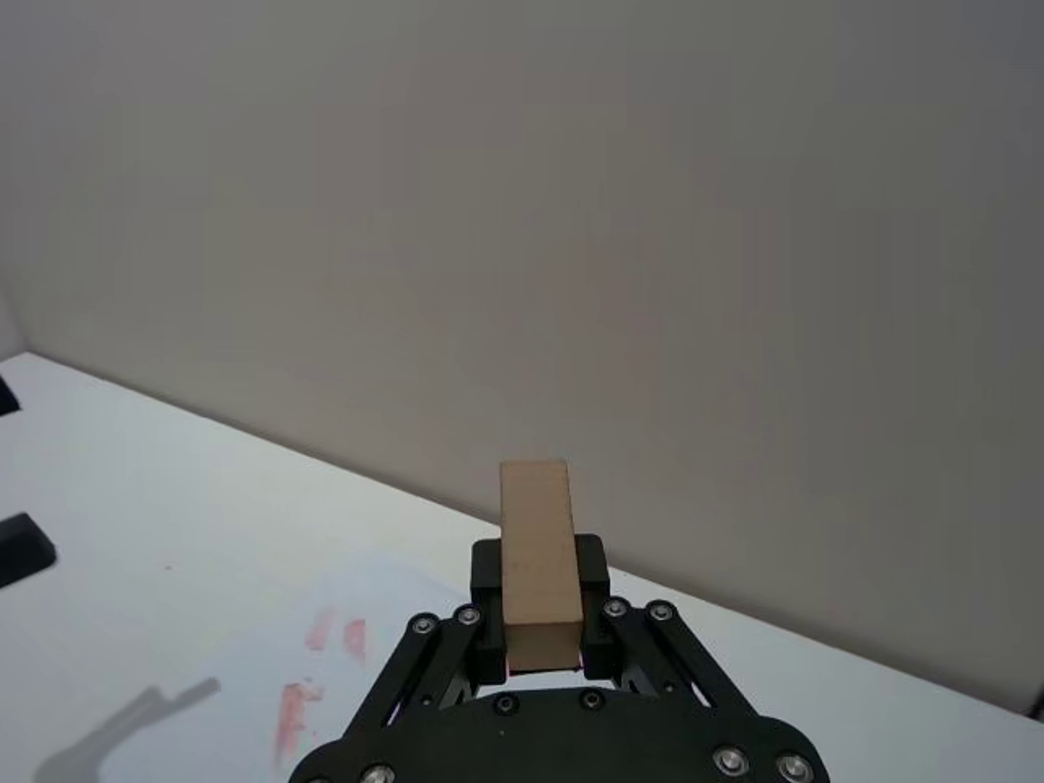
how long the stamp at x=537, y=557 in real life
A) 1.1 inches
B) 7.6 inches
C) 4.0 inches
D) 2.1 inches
D
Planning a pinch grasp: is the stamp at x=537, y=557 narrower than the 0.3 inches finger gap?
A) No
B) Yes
A
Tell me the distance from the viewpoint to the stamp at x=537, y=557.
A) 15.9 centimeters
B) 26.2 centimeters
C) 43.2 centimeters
A
